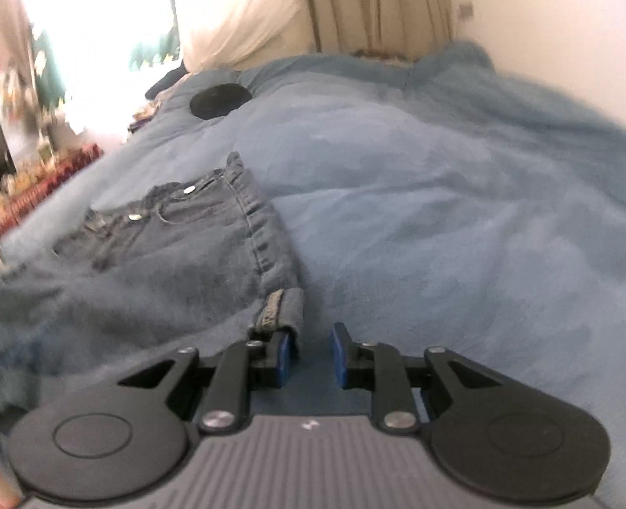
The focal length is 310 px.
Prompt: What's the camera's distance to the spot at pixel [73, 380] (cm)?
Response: about 17.3 cm

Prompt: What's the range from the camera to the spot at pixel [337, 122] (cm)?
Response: about 46.0 cm

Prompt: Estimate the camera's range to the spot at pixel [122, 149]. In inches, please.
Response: about 31.1 in

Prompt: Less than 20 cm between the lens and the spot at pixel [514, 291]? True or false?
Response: true

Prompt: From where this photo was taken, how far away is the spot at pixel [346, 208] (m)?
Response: about 0.235 m

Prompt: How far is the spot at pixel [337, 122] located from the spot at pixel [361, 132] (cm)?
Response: about 6.6 cm

